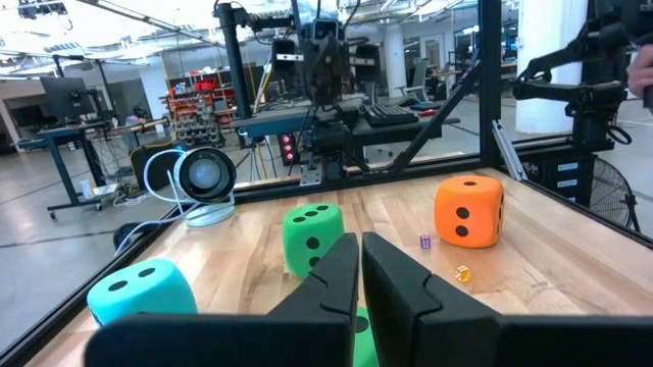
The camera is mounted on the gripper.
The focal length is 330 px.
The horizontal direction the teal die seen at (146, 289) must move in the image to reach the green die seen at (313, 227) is right.
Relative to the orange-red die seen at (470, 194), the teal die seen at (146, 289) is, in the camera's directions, 36.3 centimetres left, 9.0 centimetres down and 11.0 centimetres back.
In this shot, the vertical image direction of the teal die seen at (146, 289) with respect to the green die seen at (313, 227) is down.
